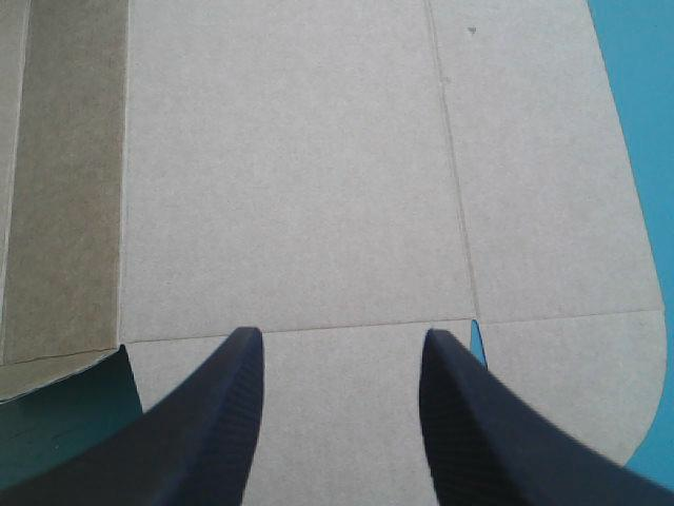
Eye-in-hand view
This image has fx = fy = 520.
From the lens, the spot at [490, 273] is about 290 mm away.
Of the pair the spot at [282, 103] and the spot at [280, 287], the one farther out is the spot at [282, 103].
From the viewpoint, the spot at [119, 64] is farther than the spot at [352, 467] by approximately 82 mm.
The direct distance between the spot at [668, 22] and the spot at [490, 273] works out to 200 mm.
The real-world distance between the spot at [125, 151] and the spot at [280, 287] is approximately 120 mm.
